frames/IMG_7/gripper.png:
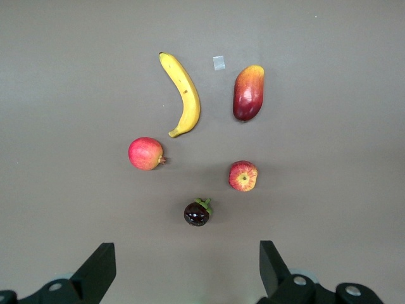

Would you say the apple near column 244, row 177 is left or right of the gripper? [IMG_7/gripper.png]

Right!

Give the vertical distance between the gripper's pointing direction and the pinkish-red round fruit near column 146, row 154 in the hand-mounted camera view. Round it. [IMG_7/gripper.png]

Move 0.03 meters up.

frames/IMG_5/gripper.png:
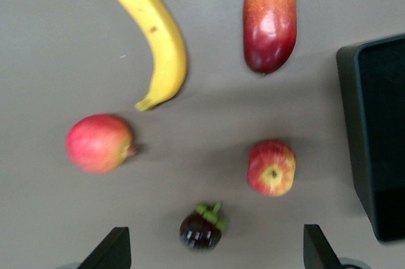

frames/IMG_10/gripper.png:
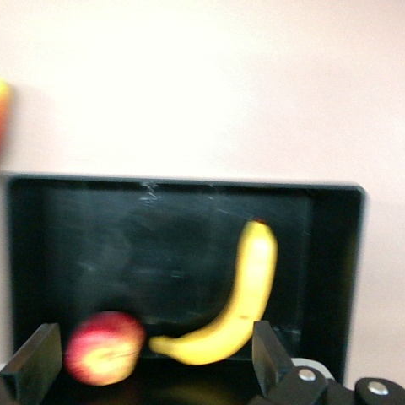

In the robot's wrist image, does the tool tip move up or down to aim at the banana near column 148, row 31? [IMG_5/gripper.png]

Move up in the image.

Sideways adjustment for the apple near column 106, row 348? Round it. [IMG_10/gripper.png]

0.07 meters to the left to line up with the apple near column 106, row 348.

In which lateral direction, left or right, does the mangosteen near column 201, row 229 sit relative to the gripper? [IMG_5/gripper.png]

Left, as far as I can tell.

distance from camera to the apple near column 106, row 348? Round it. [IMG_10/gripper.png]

It's 0.34 meters away.

